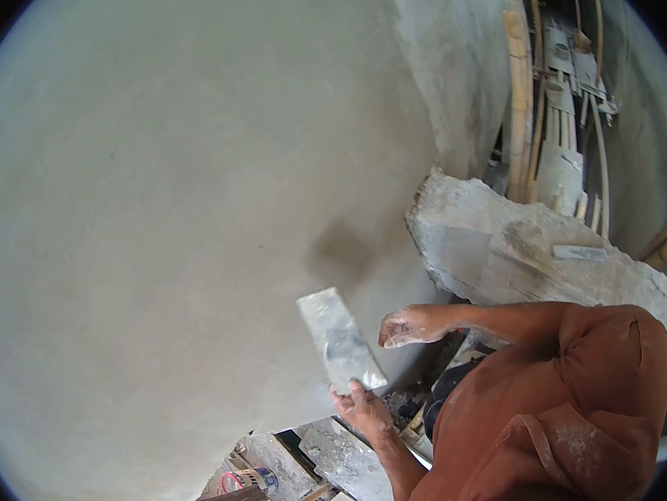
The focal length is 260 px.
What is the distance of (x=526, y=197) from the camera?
3.650 feet

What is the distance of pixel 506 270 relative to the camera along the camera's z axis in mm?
587

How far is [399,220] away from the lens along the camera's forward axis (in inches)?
25.32

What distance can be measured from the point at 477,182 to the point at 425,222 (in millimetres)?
197

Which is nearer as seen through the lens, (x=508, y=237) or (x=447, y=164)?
(x=508, y=237)

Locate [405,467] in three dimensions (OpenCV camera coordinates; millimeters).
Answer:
(131, 384, 322)

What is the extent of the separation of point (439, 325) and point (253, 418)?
0.483 meters

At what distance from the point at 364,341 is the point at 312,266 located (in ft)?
0.539

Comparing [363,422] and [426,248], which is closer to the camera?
[363,422]

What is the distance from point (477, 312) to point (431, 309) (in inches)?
3.10

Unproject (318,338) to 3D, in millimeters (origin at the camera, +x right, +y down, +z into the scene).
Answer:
(-22, 138, 386)

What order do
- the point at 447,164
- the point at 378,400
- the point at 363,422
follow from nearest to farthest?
the point at 363,422, the point at 378,400, the point at 447,164

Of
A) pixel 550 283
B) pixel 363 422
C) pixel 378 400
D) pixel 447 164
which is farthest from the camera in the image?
pixel 447 164

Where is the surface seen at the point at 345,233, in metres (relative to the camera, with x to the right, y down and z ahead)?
(0.023, -0.033, 0.499)

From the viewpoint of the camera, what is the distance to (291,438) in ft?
4.741

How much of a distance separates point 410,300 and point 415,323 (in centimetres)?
62.0

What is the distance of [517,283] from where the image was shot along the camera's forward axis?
23.00 inches

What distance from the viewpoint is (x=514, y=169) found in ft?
3.002

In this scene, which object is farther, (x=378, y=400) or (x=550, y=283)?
(x=550, y=283)

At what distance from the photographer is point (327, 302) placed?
0.370 metres

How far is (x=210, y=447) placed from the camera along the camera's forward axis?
1.360 ft

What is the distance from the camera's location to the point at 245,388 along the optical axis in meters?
0.446

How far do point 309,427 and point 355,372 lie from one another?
1460 millimetres
